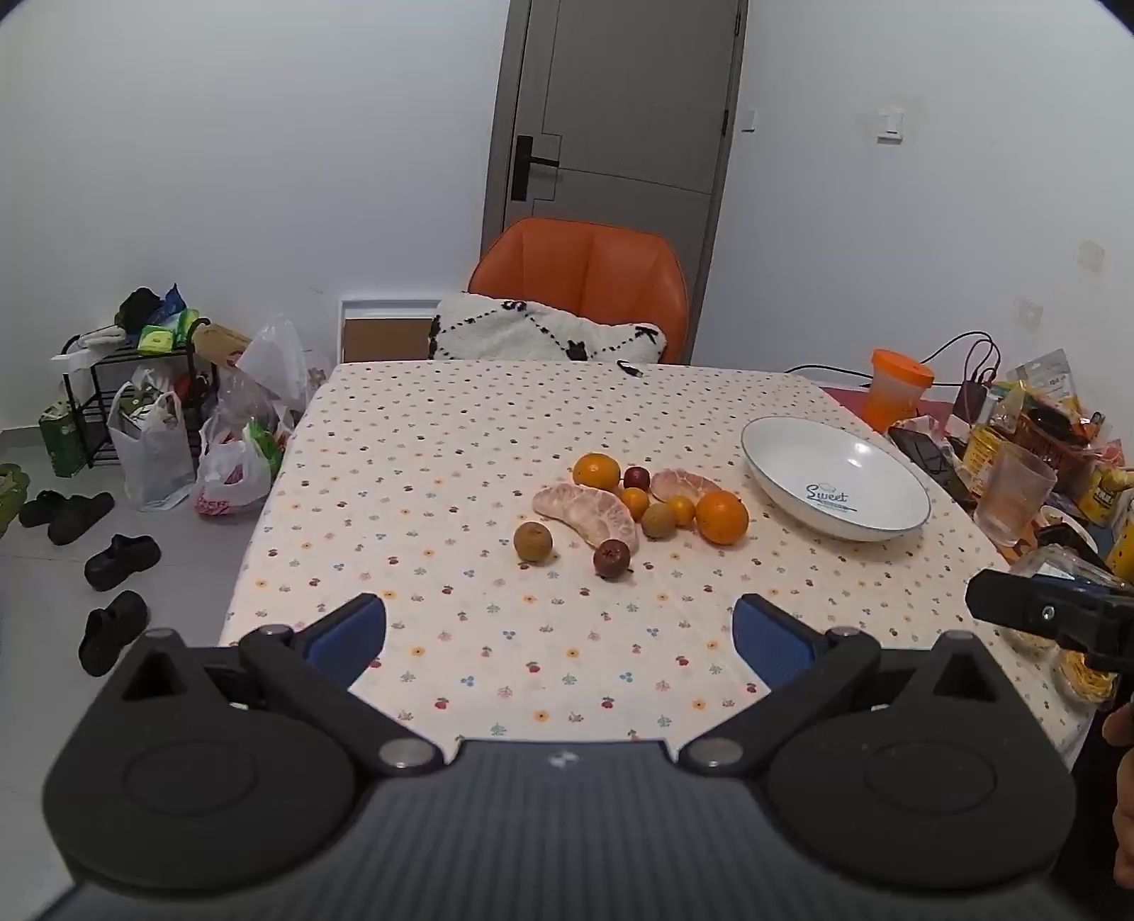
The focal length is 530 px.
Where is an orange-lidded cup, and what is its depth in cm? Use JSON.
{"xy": [899, 382], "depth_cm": 62.4}
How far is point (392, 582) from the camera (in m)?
0.325
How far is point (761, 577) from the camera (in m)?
0.372
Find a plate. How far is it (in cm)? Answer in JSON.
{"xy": [828, 477], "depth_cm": 50.5}
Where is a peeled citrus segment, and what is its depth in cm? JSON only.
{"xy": [596, 513], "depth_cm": 39.3}
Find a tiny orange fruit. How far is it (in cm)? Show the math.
Position in the image: (722, 516)
Edges: (717, 491), (727, 544)
Span in pixels = sqrt((727 - 717)**2 + (544 - 491)**2) = 54 px
True span ~ 4.2 cm
Distance from the camera = focal length * true span / span in pixels = 530 * 4.2 / 54 = 41.2 cm
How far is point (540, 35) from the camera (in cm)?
132.2
